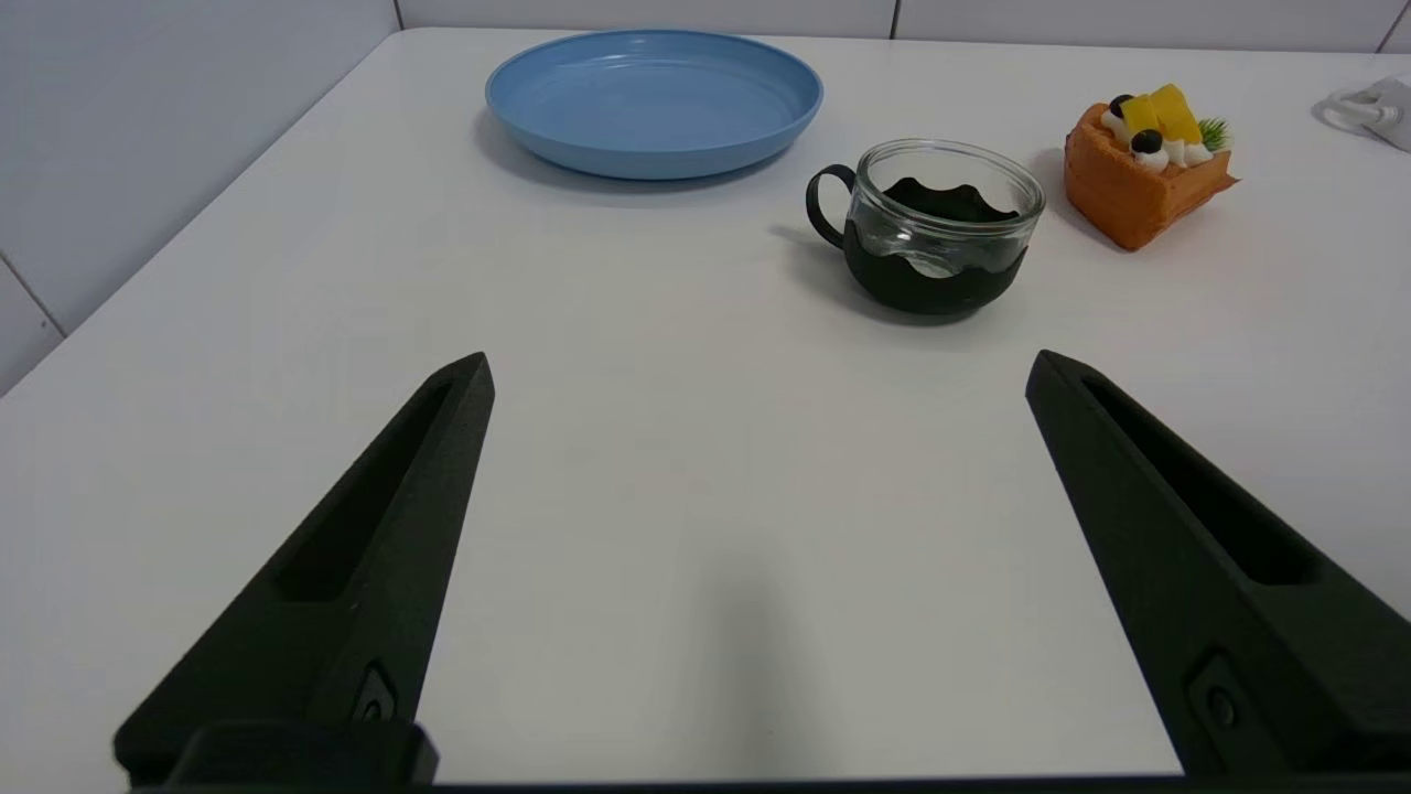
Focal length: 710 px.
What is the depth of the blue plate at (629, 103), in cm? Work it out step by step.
Actual span: about 19.7 cm
Opposite edges: (488, 105), (819, 105)
Span in the image = 819 - 488 = 331 px
Distance = focal length * actual span / span in the image = 710 * 19.7 / 331 = 42.3 cm
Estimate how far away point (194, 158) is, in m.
0.369
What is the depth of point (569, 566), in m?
0.213
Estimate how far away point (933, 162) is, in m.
0.310
